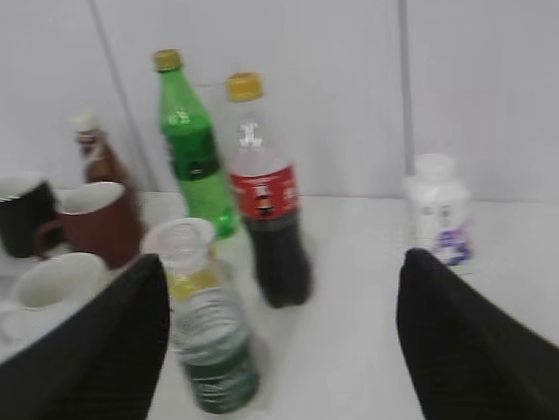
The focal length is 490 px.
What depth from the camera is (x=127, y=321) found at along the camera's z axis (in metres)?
0.09

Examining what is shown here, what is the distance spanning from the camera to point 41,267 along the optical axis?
0.47 m

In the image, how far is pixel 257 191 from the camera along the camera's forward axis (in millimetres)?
418

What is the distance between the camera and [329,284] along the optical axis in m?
0.47

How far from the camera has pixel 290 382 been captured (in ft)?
1.28

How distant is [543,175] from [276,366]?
1.145ft

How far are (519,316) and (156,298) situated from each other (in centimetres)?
36.8

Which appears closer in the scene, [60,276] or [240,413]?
[240,413]

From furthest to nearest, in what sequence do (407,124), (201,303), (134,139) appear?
(134,139), (407,124), (201,303)

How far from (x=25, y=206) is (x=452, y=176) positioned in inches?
18.18

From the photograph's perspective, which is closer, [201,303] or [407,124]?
[201,303]

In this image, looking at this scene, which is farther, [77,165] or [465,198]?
[77,165]

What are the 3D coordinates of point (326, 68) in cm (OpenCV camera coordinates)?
(5.2, -15.5, 53.5)

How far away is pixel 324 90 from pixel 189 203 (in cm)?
20.0

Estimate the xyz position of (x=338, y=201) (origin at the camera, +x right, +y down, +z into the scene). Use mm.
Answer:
(71, -10, 591)

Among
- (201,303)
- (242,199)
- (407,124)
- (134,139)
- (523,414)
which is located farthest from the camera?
(134,139)

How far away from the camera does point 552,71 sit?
0.46 meters

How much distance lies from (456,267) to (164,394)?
10.95 inches

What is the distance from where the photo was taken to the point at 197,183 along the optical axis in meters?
0.54

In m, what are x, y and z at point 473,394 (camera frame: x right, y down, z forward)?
(0.032, 0.030, 0.082)

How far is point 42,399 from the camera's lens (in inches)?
2.60

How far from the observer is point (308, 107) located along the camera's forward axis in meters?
0.57

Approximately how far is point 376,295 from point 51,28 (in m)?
0.51
